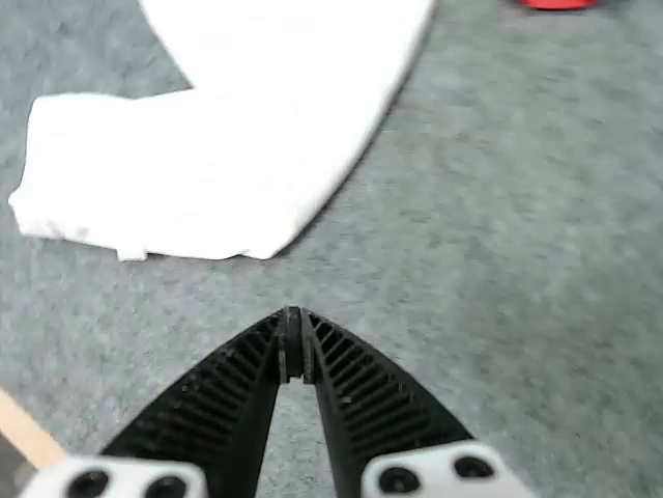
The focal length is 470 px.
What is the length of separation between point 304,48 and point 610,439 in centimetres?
22.9

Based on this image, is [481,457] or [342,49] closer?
[481,457]

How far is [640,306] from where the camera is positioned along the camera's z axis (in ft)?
0.686

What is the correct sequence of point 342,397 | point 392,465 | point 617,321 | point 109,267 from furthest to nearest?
1. point 109,267
2. point 617,321
3. point 342,397
4. point 392,465

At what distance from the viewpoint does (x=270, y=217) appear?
0.232 meters

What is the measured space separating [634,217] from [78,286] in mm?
276

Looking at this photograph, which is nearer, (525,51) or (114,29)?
(525,51)

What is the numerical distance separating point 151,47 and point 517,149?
19.9cm

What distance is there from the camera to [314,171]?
0.756ft

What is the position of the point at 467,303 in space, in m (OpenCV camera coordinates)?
(0.070, 0.028, 0.222)

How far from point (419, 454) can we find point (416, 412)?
0.54 inches

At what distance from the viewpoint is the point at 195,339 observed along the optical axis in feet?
0.798

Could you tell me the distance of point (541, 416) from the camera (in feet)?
0.706

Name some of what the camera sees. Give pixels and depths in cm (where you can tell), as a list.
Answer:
- folded white shirt (229,136): 23.6 cm
- red shirt (559,5)

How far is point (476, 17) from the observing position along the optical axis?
0.745 ft

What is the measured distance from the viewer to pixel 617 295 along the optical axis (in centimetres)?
21.1

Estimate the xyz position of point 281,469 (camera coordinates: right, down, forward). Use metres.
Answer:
(-0.019, 0.112, 0.235)

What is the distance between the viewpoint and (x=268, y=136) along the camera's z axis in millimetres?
233
